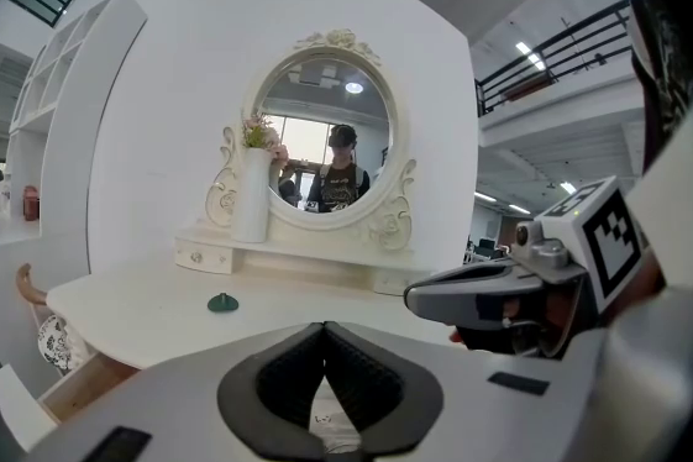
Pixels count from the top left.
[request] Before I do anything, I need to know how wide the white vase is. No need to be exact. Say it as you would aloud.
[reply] eight centimetres
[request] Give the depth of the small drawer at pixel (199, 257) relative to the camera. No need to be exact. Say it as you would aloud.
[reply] forty-two centimetres
